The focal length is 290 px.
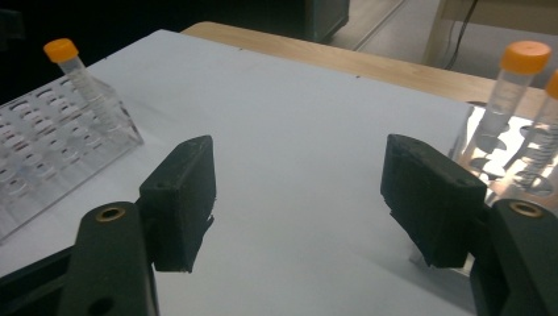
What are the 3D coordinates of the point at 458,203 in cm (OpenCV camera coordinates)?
(4.4, 1.1, 6.9)

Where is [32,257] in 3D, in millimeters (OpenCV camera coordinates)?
(-204, 82, 235)

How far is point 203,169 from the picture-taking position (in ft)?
0.294

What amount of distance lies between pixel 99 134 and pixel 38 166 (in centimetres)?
5.6

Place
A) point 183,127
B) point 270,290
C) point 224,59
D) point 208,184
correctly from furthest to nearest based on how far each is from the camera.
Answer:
1. point 224,59
2. point 183,127
3. point 270,290
4. point 208,184

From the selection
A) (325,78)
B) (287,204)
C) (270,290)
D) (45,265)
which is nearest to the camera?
(45,265)

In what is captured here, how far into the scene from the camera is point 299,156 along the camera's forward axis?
0.291m

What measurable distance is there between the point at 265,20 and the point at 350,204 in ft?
4.650

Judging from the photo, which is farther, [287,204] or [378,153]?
[378,153]

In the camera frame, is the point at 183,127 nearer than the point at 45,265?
No

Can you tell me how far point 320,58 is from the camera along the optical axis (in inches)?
18.28

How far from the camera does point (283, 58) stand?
473mm

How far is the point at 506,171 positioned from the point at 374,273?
4.18 inches

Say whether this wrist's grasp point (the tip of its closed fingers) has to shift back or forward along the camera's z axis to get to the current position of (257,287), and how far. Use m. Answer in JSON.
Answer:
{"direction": "forward", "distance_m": 0.093}

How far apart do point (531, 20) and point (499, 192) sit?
1.366 meters

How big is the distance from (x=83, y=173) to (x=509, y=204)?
333 mm

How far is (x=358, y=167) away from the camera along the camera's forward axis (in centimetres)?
27.4

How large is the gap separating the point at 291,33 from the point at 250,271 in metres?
1.481

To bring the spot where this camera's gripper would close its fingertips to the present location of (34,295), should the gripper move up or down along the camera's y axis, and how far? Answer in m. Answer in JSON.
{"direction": "down", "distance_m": 0.021}

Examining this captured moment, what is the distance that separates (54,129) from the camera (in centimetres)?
25.0

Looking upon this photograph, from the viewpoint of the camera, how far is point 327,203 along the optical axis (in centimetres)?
24.9

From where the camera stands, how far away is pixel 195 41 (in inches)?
19.64

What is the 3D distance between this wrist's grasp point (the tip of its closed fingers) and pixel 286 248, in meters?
0.129

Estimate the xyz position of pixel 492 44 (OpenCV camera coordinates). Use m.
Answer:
(1.316, -0.699, 1.744)

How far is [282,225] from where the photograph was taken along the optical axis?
0.782ft

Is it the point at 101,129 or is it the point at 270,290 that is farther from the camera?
the point at 101,129

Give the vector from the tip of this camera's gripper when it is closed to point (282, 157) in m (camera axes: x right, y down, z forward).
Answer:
(-0.005, -0.007, 0.179)
